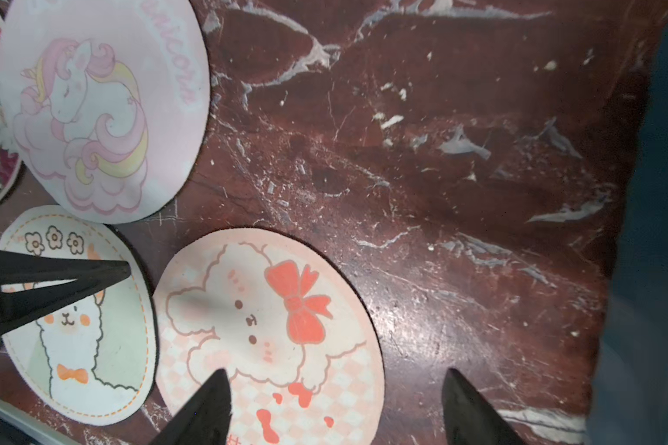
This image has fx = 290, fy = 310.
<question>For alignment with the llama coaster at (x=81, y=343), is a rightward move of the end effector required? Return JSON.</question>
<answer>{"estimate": false}</answer>
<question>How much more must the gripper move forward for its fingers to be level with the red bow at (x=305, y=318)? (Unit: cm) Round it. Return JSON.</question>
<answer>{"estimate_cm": 8}</answer>
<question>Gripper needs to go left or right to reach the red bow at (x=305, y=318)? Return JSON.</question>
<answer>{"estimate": "left"}</answer>
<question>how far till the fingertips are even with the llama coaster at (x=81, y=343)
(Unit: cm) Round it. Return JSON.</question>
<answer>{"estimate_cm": 11}</answer>
